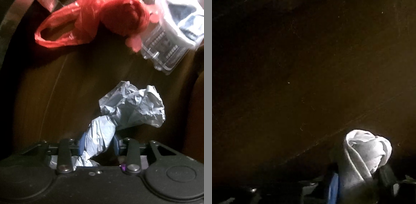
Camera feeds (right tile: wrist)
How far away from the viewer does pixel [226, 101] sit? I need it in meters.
approx. 0.187 m
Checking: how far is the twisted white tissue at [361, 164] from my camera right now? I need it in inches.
approx. 5.2 in
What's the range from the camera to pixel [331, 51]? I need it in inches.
approx. 7.2 in
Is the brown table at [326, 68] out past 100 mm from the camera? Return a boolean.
true
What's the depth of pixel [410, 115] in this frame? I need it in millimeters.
approx. 181 mm
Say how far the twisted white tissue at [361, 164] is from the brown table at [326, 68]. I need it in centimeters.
approx. 7.8 cm
